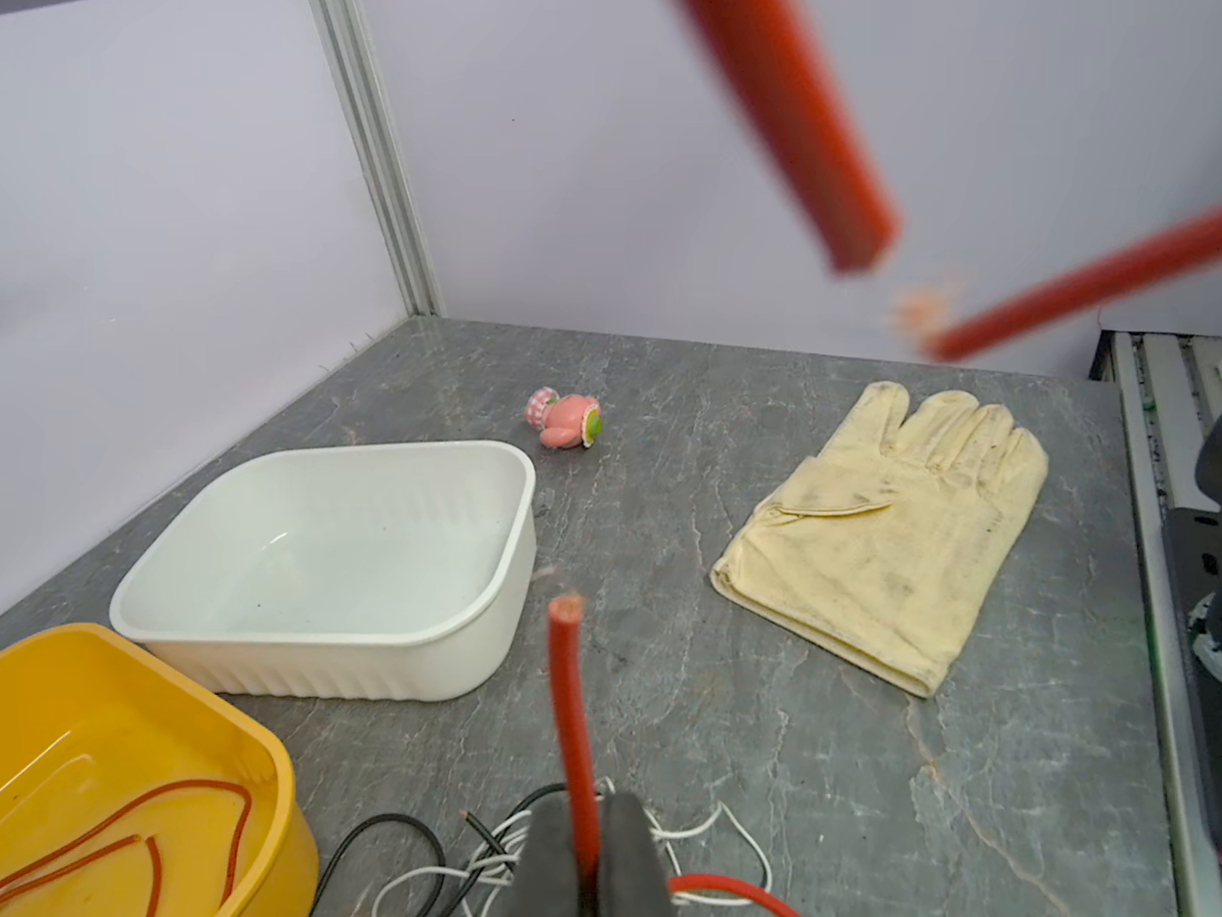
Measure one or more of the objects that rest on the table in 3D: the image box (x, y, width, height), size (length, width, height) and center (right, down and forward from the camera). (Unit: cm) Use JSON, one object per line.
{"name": "beige work glove", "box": [711, 382, 336, 315], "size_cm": [22.8, 12.5, 1.6], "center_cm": [17.8, 3.2, 43.6]}

